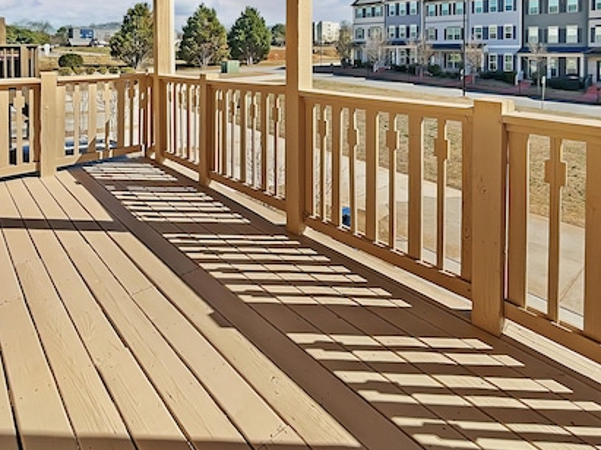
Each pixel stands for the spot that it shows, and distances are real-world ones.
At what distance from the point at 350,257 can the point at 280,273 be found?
47cm

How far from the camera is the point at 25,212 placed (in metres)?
4.73

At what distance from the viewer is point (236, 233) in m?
4.22

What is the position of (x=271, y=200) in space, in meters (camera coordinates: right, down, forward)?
(-0.20, -0.17, 4.54)

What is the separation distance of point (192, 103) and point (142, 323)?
345 centimetres

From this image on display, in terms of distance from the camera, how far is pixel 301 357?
2451mm

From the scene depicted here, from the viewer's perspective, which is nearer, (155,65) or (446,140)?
(446,140)

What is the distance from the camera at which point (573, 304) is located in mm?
4274

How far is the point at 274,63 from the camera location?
4.44 m

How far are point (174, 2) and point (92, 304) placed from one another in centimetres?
429

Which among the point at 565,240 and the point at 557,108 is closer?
the point at 557,108

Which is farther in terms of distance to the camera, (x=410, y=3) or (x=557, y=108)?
(x=410, y=3)

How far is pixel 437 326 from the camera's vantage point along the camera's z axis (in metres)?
2.71

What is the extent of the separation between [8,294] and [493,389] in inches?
86.7

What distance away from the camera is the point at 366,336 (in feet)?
8.60

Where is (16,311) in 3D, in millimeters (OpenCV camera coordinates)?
(-1213, 371, 2895)

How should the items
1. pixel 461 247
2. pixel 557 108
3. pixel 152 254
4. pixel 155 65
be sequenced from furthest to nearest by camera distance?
pixel 155 65
pixel 152 254
pixel 461 247
pixel 557 108

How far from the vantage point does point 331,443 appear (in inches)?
74.6

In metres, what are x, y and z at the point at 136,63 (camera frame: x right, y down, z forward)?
(-1.75, -1.74, 7.12)

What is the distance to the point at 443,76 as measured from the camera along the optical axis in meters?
2.80

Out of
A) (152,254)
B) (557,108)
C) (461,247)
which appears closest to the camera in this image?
(557,108)

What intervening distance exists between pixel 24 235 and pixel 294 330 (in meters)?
2.25

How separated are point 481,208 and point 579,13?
0.79 meters
